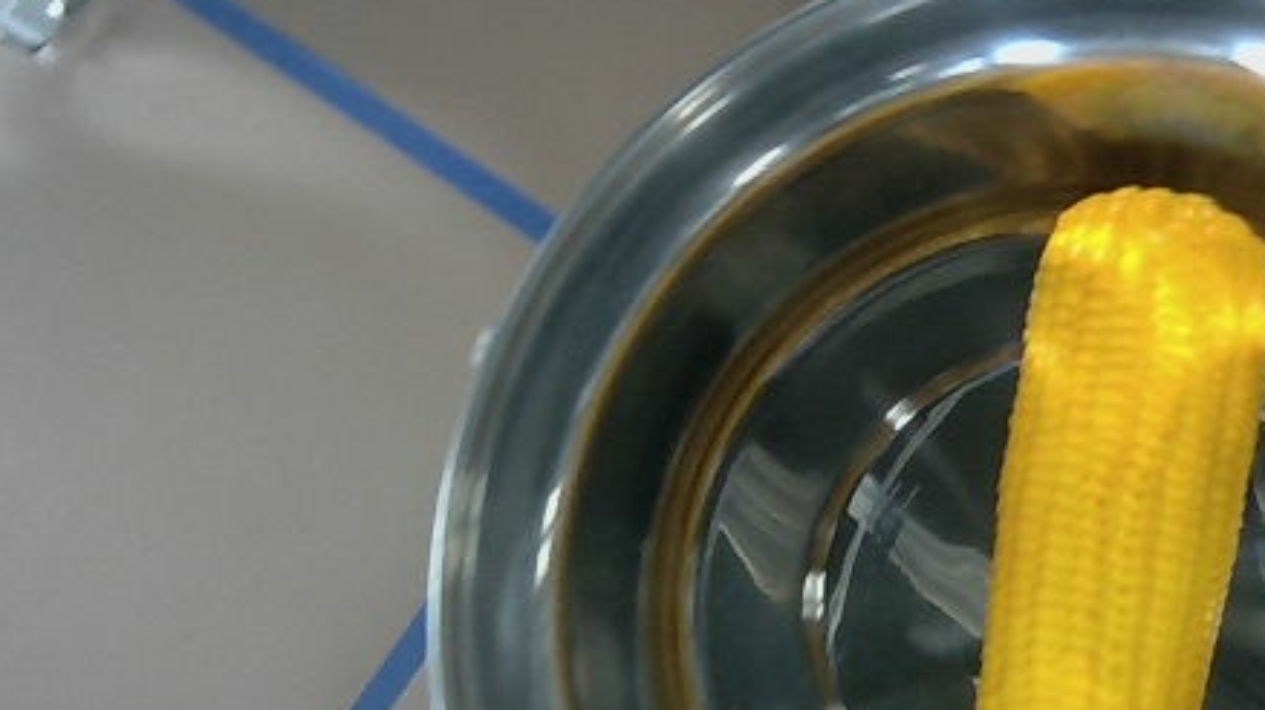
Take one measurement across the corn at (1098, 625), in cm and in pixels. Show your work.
True span ≈ 4.5 cm
Opposite edges: (987, 607), (1212, 645)
Span in pixels = √((1212 - 987)² + (645 - 607)²) = 228 px
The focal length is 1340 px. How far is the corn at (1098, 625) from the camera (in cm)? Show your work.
Distance from the camera = focal length · true span / span in pixels = 1340 · 4.5 / 228 = 26.4 cm
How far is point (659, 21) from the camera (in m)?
0.387
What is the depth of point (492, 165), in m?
0.388
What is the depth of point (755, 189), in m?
0.253
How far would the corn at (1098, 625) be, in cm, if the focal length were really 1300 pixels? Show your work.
Distance from the camera = focal length · true span / span in pixels = 1300 · 4.5 / 228 = 25.7 cm
